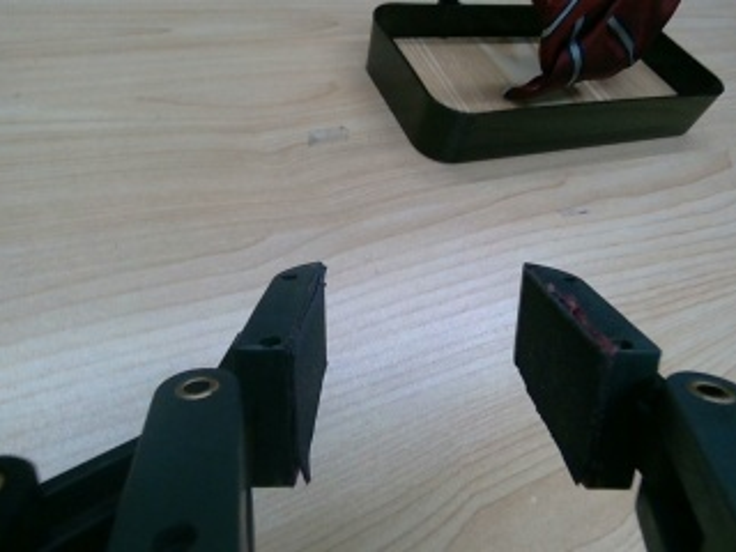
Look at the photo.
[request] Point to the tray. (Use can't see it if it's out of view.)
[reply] 532,127
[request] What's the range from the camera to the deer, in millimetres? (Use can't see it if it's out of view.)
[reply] can't see it
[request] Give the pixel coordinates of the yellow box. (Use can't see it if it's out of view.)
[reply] can't see it
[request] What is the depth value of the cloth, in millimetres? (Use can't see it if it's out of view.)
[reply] 240
